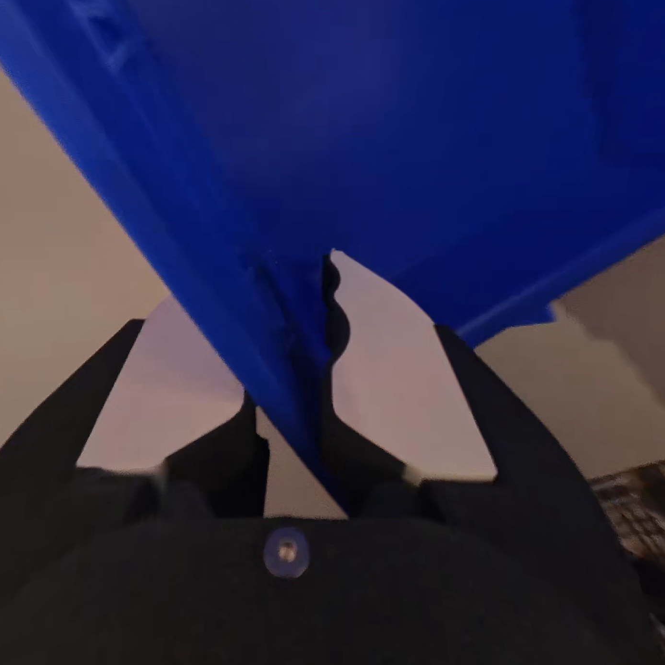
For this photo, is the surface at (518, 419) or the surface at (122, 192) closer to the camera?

The surface at (122, 192).

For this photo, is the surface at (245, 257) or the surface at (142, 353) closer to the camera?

The surface at (142, 353).

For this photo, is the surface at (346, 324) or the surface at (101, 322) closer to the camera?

The surface at (346, 324).

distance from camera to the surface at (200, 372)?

7.9 cm.

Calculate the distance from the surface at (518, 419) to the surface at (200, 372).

6.2 cm.

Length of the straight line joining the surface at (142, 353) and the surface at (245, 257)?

3.7 cm.

